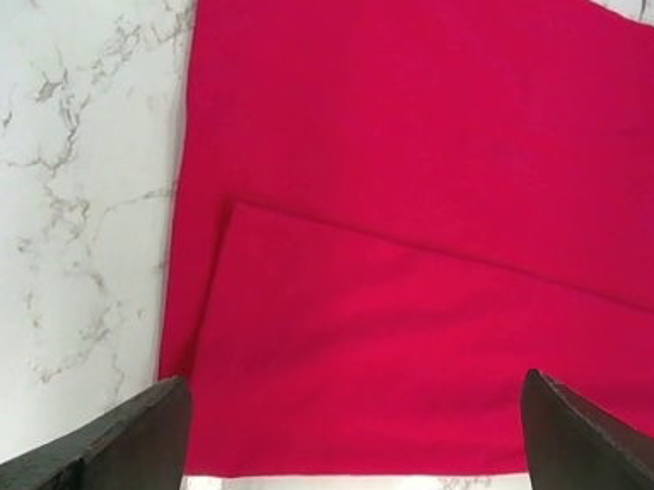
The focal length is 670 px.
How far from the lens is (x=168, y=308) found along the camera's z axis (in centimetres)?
32.3

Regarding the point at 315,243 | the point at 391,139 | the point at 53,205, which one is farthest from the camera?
the point at 391,139

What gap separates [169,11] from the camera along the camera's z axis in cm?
33.8

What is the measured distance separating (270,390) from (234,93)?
0.151 metres

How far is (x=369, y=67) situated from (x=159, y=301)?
17.5cm

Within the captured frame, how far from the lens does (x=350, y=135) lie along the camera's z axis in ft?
1.232

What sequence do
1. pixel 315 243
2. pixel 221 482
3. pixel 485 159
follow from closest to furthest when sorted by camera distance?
pixel 221 482, pixel 315 243, pixel 485 159

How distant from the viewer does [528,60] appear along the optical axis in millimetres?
439

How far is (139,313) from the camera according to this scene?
1.046 feet

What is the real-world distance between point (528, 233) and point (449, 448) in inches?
5.78

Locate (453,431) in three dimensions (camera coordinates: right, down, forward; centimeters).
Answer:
(7.5, 11.1, 38.8)

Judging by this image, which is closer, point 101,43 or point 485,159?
point 101,43

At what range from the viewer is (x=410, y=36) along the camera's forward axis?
0.399 m

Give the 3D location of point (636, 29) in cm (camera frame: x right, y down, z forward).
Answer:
(22.5, -15.7, 48.9)

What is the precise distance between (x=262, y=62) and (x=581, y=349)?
0.906 feet

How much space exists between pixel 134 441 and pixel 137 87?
249mm

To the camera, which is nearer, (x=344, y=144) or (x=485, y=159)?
(x=344, y=144)

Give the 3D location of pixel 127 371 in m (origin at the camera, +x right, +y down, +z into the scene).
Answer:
(-0.093, 0.059, 0.314)

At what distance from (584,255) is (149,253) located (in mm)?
290

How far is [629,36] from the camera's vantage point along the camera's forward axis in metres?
0.486

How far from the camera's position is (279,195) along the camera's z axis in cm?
35.3

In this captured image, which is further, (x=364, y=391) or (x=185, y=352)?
(x=364, y=391)

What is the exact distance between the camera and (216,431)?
0.324 m
